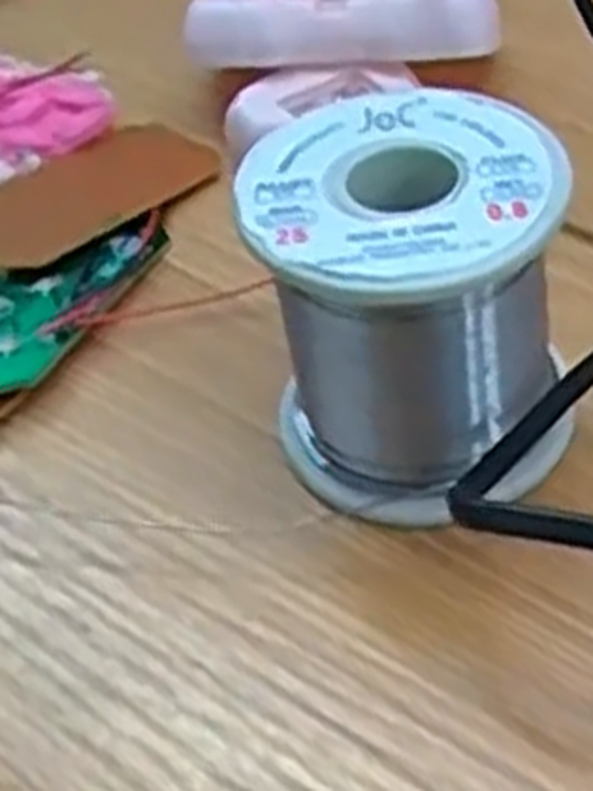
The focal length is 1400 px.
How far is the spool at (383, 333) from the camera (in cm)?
28.4
